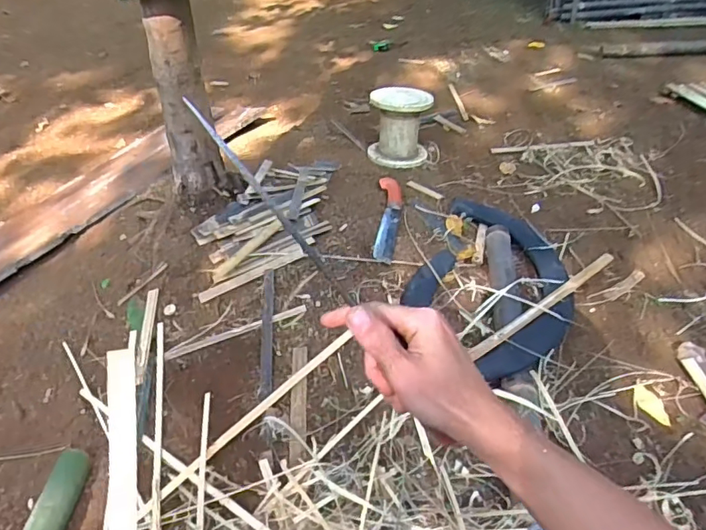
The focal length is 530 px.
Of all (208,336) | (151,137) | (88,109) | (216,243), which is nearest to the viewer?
(208,336)

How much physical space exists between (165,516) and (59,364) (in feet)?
1.456

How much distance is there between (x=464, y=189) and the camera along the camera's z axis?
1.624m

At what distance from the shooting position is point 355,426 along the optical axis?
37.51 inches

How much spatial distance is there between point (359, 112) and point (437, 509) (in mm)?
1632

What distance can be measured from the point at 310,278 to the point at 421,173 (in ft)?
2.223

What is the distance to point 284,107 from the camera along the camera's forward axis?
2198 mm

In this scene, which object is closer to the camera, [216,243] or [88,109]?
[216,243]

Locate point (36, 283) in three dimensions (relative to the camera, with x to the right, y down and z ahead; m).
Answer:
(-0.788, 0.045, 1.313)

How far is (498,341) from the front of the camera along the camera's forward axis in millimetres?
1021

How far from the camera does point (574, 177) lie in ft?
5.395

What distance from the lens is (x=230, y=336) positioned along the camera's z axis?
1105 mm

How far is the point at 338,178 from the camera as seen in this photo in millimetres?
1575

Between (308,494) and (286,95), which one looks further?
(286,95)

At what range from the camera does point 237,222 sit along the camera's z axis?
1.280 m

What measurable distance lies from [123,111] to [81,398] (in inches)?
65.35

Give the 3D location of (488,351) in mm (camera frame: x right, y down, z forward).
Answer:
(266, 170, 1030)

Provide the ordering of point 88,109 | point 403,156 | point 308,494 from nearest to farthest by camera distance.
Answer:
point 308,494 → point 403,156 → point 88,109

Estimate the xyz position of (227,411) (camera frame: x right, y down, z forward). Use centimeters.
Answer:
(-23.4, 27.3, 98.2)

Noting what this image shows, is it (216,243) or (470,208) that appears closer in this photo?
(216,243)

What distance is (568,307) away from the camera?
1171mm

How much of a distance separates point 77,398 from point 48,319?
0.274 meters

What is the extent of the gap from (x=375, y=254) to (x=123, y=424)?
106.1 cm
